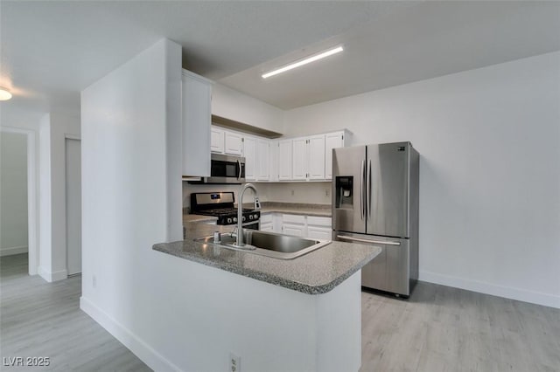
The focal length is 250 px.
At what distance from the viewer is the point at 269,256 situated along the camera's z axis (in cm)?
148

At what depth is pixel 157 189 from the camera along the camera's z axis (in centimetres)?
186

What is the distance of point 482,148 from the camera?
3232 mm

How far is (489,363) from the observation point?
6.31ft

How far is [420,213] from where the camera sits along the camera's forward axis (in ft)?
11.9

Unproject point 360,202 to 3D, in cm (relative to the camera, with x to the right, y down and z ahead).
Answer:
(104, 21, 325)

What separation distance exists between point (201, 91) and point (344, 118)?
2.85 meters

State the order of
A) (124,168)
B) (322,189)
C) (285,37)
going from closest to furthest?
1. (285,37)
2. (124,168)
3. (322,189)

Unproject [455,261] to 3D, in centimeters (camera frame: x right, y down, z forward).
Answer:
(235, 101, 339)

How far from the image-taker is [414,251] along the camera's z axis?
3.32m

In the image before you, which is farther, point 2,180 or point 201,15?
point 2,180

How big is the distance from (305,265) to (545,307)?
332cm

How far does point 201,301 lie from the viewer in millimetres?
1565

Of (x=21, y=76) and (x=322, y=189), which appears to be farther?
(x=322, y=189)

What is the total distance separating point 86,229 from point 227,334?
2208mm

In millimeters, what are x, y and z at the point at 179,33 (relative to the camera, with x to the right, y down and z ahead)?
(-688, -1048, 1734)

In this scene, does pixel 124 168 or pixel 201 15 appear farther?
pixel 124 168

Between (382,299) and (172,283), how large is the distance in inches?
95.8

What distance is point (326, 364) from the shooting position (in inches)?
47.3

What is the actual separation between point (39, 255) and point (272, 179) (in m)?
3.87

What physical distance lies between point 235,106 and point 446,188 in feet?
10.8

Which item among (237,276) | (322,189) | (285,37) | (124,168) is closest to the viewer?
(237,276)

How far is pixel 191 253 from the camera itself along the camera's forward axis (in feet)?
5.10
